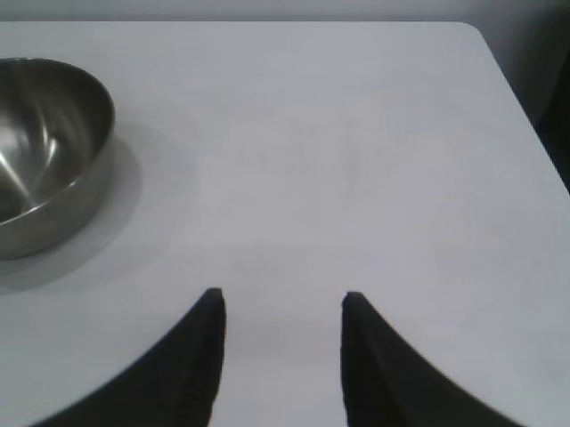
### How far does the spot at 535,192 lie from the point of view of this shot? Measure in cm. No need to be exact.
28 cm.

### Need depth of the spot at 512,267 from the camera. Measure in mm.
244 mm.

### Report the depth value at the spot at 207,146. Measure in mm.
311 mm.

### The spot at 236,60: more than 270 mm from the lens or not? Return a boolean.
True

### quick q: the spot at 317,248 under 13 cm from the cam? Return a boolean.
False

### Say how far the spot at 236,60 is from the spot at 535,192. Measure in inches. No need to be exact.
10 in.

